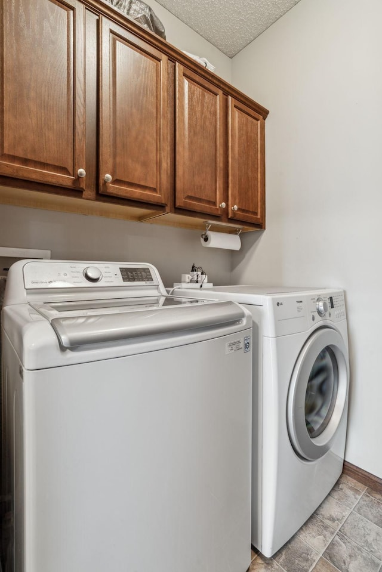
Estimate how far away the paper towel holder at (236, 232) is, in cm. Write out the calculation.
Opposite edges: (205, 226), (241, 233)
Physical size ≈ 25.0 cm
Apparent size = sqrt((241 - 205)^2 + (233 - 226)^2) = 37 px
Focal length ≈ 280 px
Distance = focal length * physical size / apparent size = 280 * 25.0 / 37 = 189.2 cm
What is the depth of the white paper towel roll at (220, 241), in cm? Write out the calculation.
Opposite edges: (200, 238), (241, 243)
Physical size ≈ 28.7 cm
Apparent size = sqrt((241 - 200)^2 + (243 - 238)^2) = 41 px
Distance = focal length * physical size / apparent size = 280 * 28.7 / 41 = 196.0 cm
